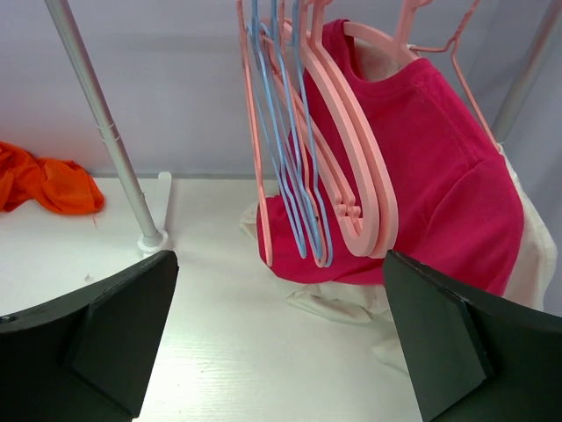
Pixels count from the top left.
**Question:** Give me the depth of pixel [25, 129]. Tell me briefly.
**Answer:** Close to 72.3 cm.

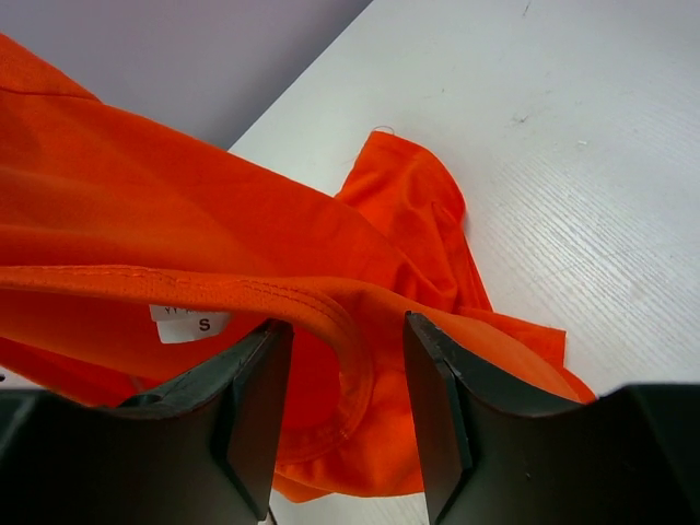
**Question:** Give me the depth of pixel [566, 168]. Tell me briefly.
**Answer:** Close to 36.8 cm.

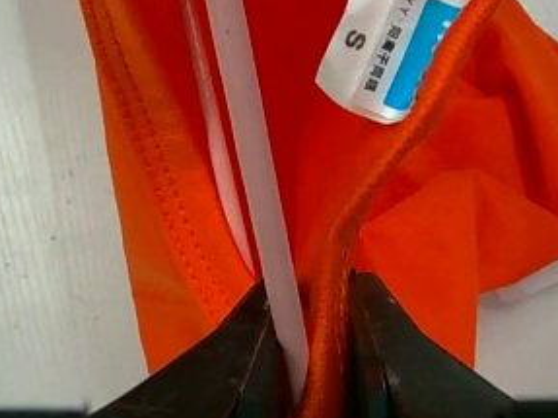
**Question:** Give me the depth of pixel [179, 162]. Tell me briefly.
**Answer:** Close to 15.1 cm.

